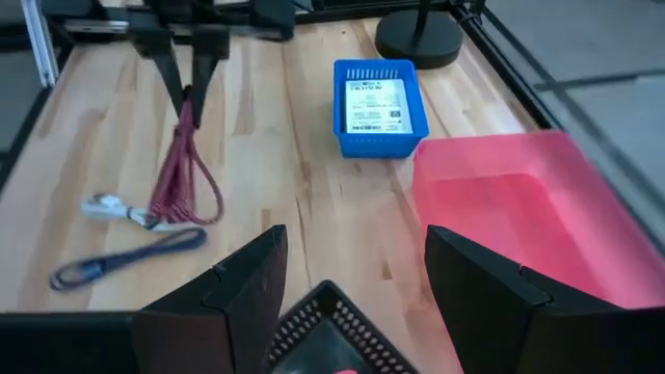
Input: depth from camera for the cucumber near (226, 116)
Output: no cucumber in this image
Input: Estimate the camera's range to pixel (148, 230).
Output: approximately 38.8 cm
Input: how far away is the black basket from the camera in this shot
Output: approximately 31.8 cm
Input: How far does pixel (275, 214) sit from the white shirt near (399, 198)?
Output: no white shirt in this image
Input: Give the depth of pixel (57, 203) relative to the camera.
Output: approximately 41.1 cm
